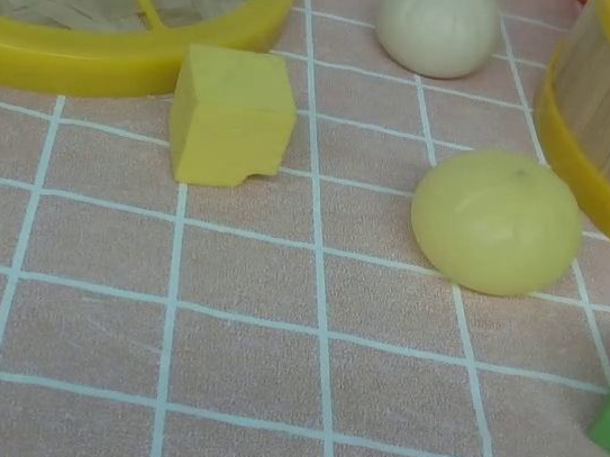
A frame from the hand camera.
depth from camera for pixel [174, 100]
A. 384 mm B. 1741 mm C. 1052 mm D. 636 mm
A

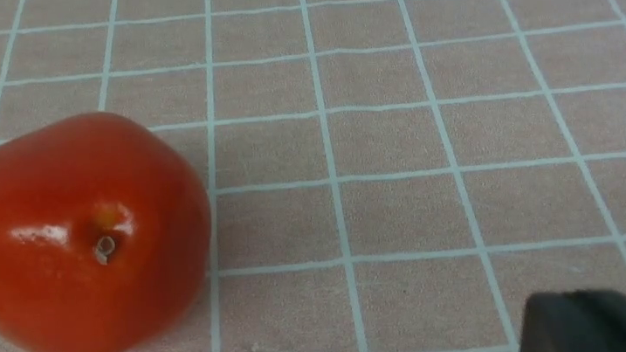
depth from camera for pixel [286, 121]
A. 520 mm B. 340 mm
B

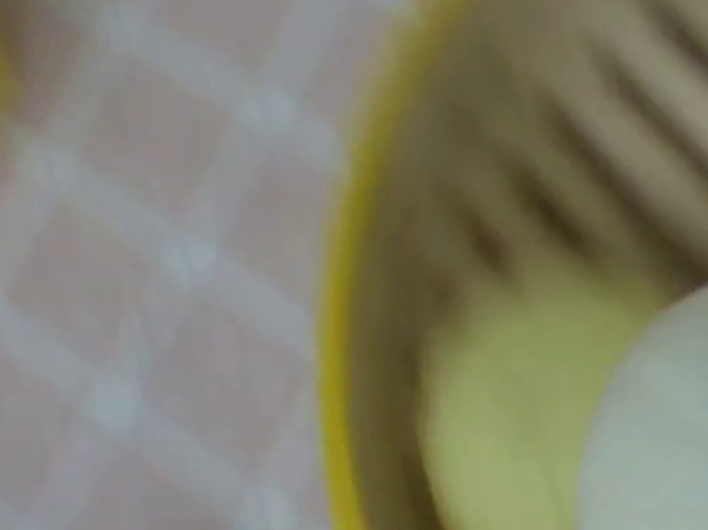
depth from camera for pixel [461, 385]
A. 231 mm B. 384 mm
A

